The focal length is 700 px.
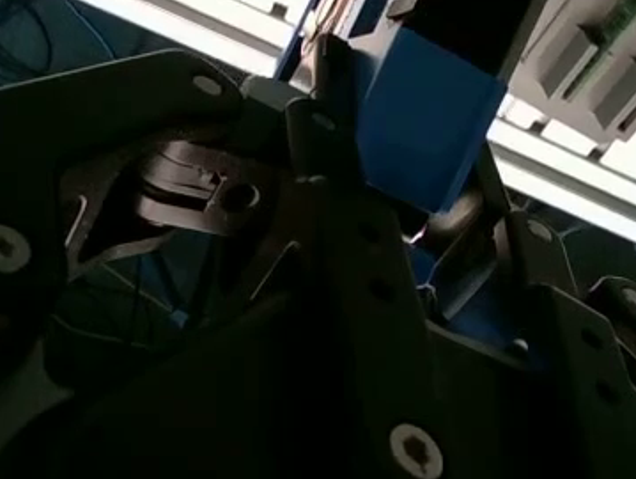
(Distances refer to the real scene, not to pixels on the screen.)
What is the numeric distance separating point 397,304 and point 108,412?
0.035 m

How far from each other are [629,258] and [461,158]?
1498 millimetres

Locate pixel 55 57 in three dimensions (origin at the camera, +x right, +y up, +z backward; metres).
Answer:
(-0.487, 0.337, -1.277)

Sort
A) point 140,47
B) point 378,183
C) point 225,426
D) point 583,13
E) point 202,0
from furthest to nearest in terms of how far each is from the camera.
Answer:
1. point 140,47
2. point 202,0
3. point 583,13
4. point 378,183
5. point 225,426

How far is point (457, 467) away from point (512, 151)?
36.0 centimetres

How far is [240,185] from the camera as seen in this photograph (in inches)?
4.37

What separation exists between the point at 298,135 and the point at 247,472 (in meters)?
0.057

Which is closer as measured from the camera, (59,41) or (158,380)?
(158,380)

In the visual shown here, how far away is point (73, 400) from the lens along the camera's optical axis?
67 mm

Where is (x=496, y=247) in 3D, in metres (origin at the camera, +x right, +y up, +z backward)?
(0.031, -0.001, -0.123)

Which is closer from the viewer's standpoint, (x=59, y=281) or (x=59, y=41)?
(x=59, y=281)

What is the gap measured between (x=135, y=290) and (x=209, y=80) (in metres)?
1.463

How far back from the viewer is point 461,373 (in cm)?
8.9

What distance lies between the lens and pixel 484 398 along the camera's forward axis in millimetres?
87

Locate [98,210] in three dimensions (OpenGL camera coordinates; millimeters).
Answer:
(-30, 4, -97)

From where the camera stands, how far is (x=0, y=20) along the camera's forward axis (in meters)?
1.242

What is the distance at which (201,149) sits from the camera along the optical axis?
4.17 inches

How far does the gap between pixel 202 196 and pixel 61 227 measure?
0.117 feet

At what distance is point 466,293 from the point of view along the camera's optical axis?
125 millimetres

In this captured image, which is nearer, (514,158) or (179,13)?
(179,13)

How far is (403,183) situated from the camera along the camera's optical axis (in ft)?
0.404

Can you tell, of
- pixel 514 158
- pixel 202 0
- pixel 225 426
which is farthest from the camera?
pixel 514 158

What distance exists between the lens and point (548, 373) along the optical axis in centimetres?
9.1
